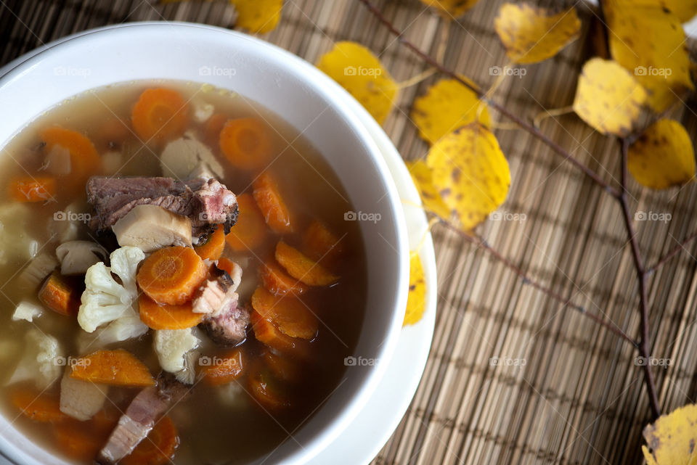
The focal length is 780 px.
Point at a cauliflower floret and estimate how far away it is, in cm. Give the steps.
Position in the image: (112, 297)
Opposite edges: (107, 342), (121, 247)
Size in the image = √((121 - 107)² + (342 - 247)²) = 96 px
Physical size ≈ 3.4 cm
Depth = focal length · physical size / size in the image = 780 · 3.4 / 96 = 27.6 cm
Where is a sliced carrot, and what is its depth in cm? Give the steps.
Position in the image: (112, 369)
Opposite edges: (72, 365), (152, 375)
Size in the image = √((152 - 72)² + (375 - 365)²) = 81 px
Physical size ≈ 2.8 cm
Depth = focal length · physical size / size in the image = 780 · 2.8 / 81 = 27.0 cm
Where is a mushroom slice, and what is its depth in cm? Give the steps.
Position in the image: (152, 228)
Opposite edges: (112, 228), (190, 229)
Size in the image = √((190 - 112)² + (229 - 228)²) = 78 px
Physical size ≈ 2.8 cm
Depth = focal length · physical size / size in the image = 780 · 2.8 / 78 = 28.0 cm
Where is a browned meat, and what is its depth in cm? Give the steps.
Position in the image: (165, 196)
Opposite edges: (87, 195), (237, 204)
Size in the image = √((237 - 87)² + (204 - 195)²) = 150 px
Physical size ≈ 5.4 cm
Depth = focal length · physical size / size in the image = 780 · 5.4 / 150 = 28.1 cm
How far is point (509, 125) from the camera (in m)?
0.350
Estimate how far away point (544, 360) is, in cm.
33.7
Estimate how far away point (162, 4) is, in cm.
34.0
